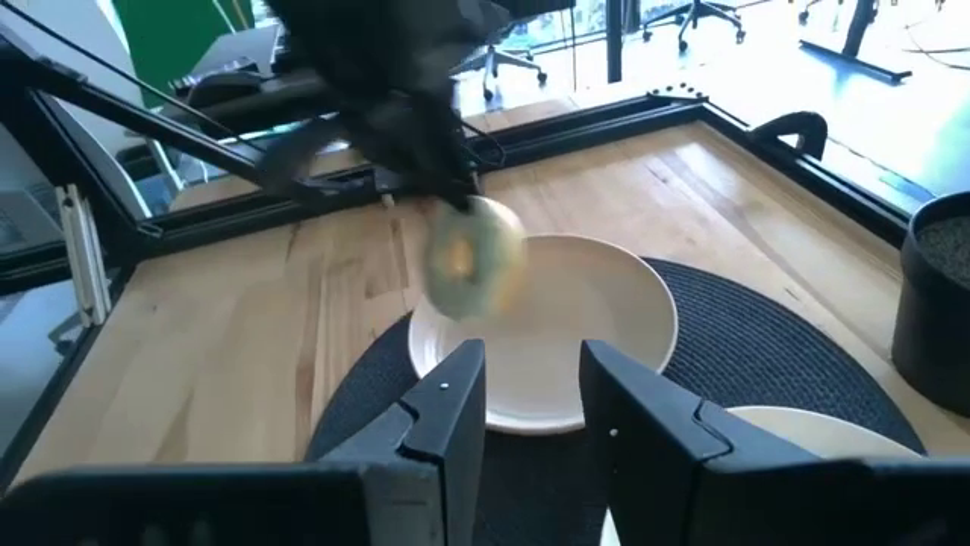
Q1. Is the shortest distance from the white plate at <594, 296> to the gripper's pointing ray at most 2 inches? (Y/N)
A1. N

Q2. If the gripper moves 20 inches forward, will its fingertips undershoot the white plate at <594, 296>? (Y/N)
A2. N

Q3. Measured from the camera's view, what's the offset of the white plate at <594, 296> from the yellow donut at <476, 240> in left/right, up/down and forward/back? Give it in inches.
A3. right: 3.7 inches, down: 1.5 inches, forward: 4.1 inches

